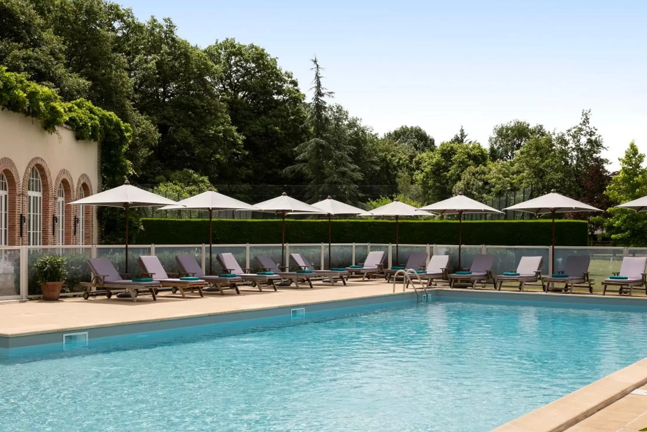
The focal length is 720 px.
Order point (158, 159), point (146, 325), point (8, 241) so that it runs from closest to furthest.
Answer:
point (146, 325) → point (8, 241) → point (158, 159)

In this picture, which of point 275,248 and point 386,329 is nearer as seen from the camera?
point 386,329

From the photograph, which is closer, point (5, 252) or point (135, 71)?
point (5, 252)

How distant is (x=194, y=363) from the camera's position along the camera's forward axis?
9434mm

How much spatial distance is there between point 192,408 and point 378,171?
161 feet

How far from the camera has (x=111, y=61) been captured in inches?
1395

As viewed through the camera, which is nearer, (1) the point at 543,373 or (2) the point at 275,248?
(1) the point at 543,373

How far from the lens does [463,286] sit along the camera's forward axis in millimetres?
20048

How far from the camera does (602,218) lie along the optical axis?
120 ft

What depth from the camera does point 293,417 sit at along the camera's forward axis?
683 centimetres

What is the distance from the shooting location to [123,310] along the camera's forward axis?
41.8 ft

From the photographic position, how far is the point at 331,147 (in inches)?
1728

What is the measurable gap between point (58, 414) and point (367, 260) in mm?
15778

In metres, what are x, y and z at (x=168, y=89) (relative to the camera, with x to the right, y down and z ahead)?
(-9.52, -7.79, 44.21)

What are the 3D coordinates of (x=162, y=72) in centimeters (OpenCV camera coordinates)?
(-964, -860, 4305)

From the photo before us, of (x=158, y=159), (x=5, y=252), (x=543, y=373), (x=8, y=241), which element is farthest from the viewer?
(x=158, y=159)

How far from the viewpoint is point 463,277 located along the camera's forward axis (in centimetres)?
1944

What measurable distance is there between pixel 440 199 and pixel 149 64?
22069 mm

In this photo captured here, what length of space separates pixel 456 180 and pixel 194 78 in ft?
78.9

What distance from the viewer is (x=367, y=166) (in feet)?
166

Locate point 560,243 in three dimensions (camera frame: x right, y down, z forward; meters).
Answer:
(8.04, 0.95, 24.99)

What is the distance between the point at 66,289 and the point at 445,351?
28.7ft

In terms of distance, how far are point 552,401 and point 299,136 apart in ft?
144
